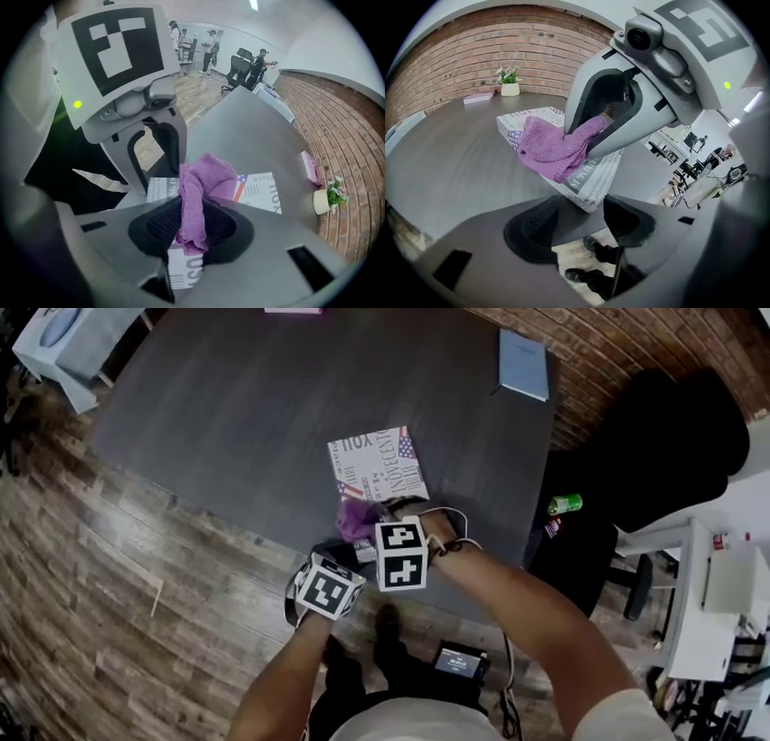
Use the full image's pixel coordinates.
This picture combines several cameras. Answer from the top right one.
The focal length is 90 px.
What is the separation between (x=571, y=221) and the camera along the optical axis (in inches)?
3.55

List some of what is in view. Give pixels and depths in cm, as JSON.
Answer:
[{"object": "cloth", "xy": [551, 147], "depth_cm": 9.0}]

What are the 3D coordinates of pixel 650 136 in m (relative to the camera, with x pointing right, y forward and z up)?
(1.045, 1.131, 0.227)

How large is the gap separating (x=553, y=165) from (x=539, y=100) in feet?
1.62

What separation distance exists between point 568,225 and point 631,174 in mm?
164

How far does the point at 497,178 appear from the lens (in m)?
0.10

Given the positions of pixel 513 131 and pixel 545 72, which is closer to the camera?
pixel 513 131

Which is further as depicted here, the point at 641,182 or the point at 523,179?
the point at 641,182

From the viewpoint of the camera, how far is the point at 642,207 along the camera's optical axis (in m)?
0.04

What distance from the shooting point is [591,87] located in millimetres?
96

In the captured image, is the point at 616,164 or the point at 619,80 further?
the point at 616,164

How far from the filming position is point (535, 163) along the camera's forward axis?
9.4 cm

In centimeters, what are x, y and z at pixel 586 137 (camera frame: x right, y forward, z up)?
(0.8, 10.5, 1.7)

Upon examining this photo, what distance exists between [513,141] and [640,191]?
248 mm

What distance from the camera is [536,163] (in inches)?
3.70

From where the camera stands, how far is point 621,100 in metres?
0.11

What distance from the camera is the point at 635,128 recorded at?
0.287ft

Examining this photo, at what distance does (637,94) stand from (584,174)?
107mm
